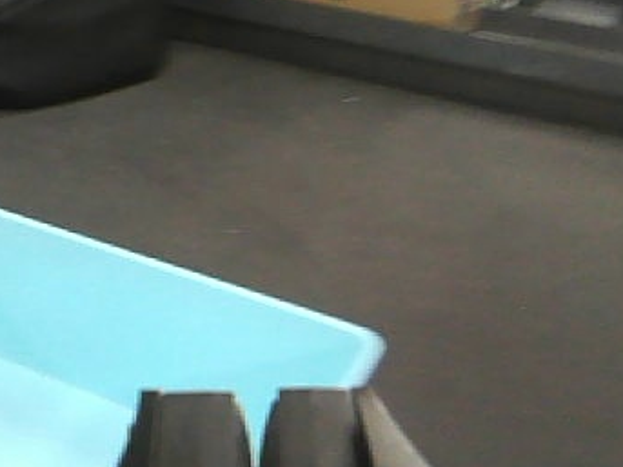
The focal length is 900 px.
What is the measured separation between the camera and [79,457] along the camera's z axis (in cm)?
48.4

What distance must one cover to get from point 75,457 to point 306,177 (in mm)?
400

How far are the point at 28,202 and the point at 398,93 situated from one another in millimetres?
480

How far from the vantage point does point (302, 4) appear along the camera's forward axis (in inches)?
41.62

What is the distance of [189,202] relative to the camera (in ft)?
2.478

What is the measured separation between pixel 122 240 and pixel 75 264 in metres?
0.187

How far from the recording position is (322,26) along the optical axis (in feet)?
3.480

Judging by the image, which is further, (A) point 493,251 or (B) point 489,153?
(B) point 489,153

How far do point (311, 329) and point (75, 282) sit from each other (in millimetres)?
143

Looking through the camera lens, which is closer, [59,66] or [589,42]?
[59,66]

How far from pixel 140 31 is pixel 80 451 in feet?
1.973

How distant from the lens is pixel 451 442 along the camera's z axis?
1.766 feet

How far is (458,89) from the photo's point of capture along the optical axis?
1.041 m

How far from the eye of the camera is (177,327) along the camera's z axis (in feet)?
1.608

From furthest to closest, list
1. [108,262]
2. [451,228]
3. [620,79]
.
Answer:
[620,79]
[451,228]
[108,262]

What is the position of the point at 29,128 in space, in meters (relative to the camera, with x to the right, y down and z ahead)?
(-0.271, -0.102, 0.850)

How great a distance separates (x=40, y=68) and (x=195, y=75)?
7.73 inches

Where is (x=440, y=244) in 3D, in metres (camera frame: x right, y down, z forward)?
(0.105, 0.009, 0.745)

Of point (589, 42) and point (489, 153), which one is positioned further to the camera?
point (589, 42)

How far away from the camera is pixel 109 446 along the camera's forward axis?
0.494 metres

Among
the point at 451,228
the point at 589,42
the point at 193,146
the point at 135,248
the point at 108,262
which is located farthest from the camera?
the point at 589,42

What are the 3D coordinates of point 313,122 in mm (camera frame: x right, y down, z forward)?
(2, -116, 940)

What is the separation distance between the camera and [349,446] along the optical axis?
9.9 cm
